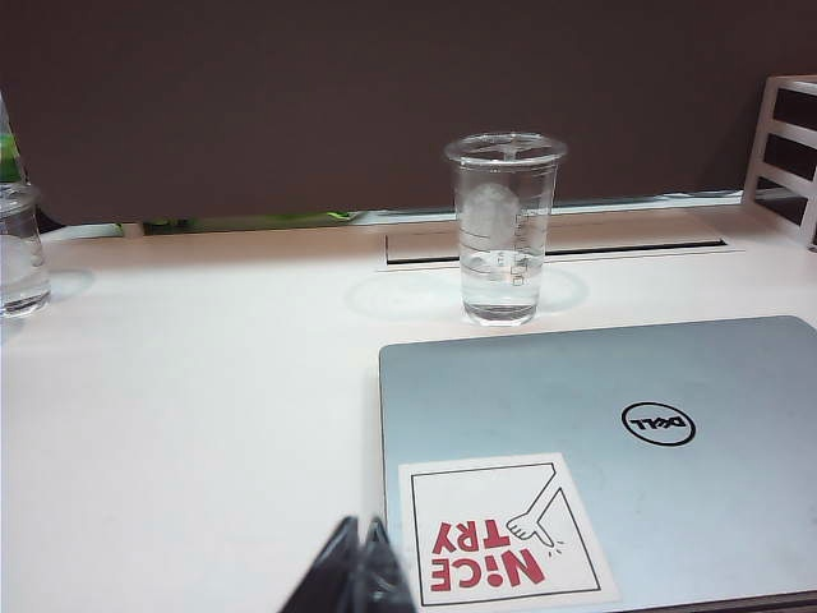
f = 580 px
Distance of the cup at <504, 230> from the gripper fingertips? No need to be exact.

37cm

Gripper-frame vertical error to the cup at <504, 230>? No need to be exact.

down by 9cm

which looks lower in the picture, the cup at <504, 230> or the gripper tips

the gripper tips

